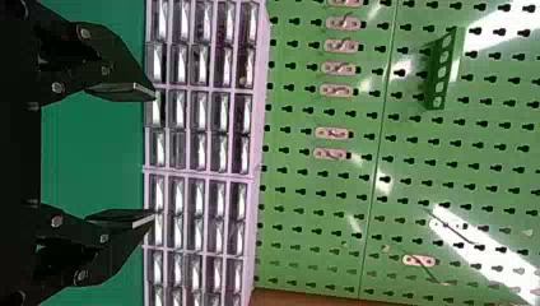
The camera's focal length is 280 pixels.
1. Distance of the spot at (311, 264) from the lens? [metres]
0.816 m
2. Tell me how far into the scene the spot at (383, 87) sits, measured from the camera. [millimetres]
728 mm
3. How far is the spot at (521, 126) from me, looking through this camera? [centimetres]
71.0 cm
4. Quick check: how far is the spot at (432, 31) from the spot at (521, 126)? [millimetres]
342 mm
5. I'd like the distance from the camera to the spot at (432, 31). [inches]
27.9 in
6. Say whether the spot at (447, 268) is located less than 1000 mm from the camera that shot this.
yes
